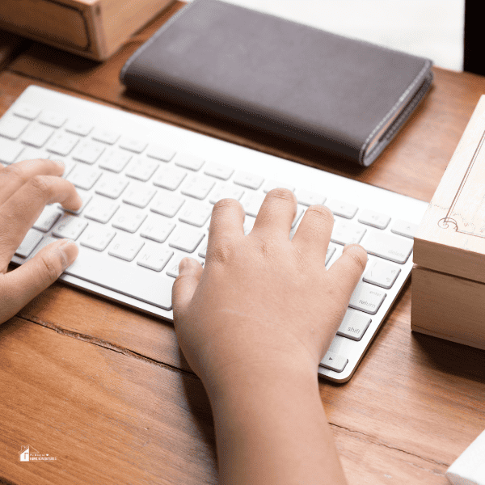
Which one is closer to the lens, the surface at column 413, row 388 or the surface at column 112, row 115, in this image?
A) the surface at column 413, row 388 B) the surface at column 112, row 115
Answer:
A) the surface at column 413, row 388
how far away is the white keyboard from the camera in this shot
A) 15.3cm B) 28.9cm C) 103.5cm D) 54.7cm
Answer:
D) 54.7cm
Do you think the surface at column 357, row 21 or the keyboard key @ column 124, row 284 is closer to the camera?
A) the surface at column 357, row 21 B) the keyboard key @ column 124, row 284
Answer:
B) the keyboard key @ column 124, row 284
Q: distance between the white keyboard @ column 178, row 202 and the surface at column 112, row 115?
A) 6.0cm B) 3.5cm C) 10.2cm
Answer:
C) 10.2cm
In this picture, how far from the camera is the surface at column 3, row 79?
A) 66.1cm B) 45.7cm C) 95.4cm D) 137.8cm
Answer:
A) 66.1cm
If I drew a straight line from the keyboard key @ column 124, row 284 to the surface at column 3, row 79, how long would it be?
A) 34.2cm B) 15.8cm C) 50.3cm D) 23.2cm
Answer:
D) 23.2cm
